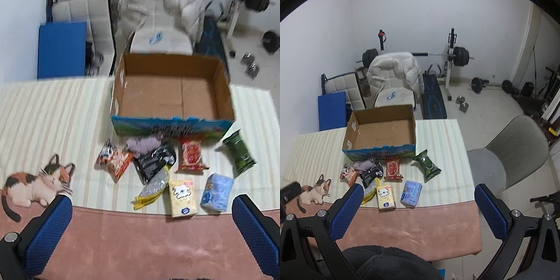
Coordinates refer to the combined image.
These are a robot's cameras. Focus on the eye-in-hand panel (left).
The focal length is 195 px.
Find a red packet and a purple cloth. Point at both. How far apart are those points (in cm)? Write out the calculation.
Red packet: at (192, 154), depth ~ 52.4 cm
Purple cloth: at (144, 143), depth ~ 52.5 cm
Gap in the image plane ~ 13.4 cm
Depth gap = 52.5 - 52.4 = 0.1 cm
Straight-line distance = sqrt(gap in the image plane**2 + depth gap**2) = sqrt(13.4**2 + 0.1**2) = 13.4 cm
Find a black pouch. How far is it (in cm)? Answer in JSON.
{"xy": [154, 162], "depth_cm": 51.9}
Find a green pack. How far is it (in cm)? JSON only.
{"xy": [239, 153], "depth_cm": 51.6}
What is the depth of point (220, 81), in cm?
59.0
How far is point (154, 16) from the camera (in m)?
1.212
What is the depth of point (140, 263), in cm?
42.7
